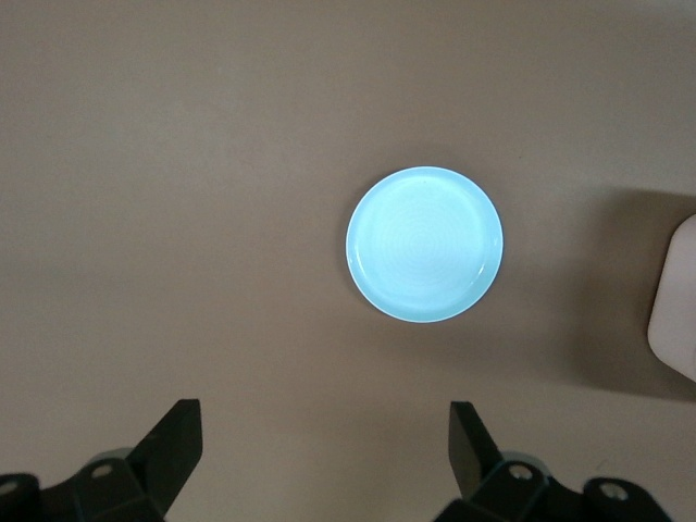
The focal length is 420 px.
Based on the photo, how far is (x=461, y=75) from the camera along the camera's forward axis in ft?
1.61

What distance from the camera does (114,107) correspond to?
0.50 metres

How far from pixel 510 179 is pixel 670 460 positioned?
17.04 inches

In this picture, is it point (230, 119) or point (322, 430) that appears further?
point (322, 430)

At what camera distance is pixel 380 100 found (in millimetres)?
494

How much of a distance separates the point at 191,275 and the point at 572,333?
0.48 metres

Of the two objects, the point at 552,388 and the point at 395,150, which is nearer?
the point at 395,150

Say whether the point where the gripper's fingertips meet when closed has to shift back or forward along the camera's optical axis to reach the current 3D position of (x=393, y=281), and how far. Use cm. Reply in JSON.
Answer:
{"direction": "forward", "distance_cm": 35.5}

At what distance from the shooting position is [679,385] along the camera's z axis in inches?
21.31

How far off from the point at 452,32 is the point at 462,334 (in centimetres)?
36.1

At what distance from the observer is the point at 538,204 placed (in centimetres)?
51.0

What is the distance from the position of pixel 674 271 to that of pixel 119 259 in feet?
2.19

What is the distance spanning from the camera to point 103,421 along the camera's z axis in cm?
55.3

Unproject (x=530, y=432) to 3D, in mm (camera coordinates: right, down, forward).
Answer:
(235, 219, 551)

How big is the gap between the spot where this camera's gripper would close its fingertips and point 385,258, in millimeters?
361

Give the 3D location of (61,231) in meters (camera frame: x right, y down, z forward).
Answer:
(-0.359, -0.043, 0.517)

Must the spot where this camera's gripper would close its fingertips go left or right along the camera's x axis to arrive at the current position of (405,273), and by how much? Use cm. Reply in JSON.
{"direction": "right", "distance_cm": 7.6}

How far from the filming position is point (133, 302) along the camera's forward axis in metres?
0.53

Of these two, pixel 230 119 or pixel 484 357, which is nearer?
pixel 230 119

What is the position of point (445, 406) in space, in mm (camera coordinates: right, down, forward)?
(122, 183, 547)

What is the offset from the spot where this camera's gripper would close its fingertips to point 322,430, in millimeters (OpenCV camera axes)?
(-28, 154, 388)

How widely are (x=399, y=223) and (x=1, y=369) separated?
54.5 centimetres

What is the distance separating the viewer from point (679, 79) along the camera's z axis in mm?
489

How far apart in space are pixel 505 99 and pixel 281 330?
15.30 inches

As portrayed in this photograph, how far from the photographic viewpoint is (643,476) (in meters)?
0.56
